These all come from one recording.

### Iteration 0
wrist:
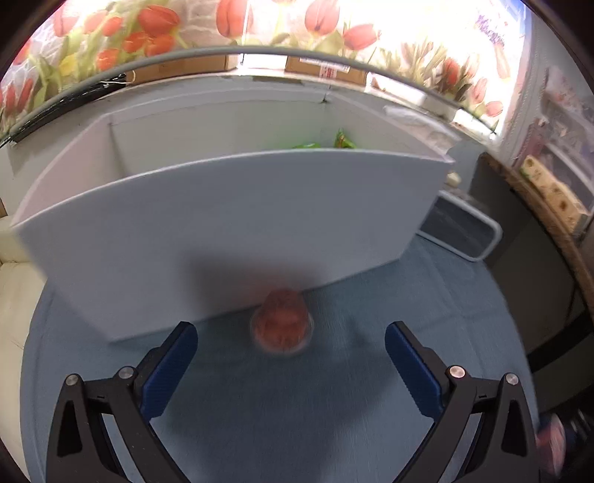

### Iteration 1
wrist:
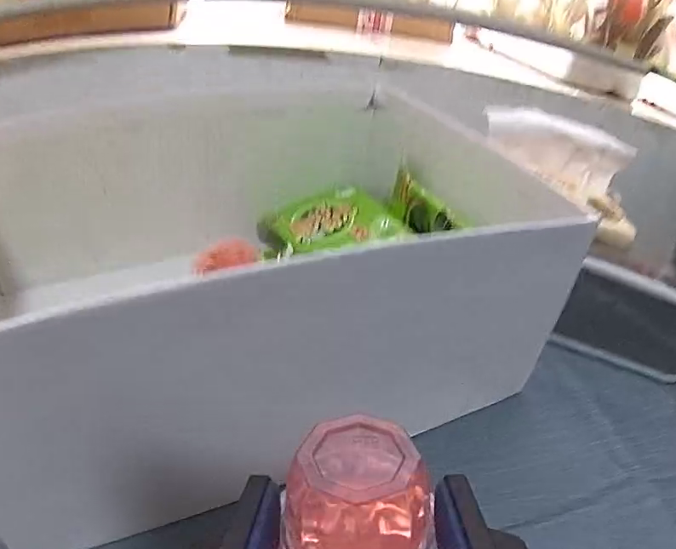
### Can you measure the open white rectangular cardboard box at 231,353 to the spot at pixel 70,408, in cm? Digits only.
5

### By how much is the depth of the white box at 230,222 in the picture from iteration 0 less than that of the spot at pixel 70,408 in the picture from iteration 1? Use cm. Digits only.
4

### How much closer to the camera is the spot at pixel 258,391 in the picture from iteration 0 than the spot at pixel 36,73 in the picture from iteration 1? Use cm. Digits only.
27

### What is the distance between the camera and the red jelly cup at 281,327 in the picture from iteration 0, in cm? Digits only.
14

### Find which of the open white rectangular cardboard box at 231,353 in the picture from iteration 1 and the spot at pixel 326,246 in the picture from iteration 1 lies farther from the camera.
spot at pixel 326,246 in the picture from iteration 1

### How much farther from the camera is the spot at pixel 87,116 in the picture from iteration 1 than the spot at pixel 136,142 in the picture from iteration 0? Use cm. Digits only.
8

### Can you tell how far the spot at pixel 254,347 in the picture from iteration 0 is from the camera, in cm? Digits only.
15

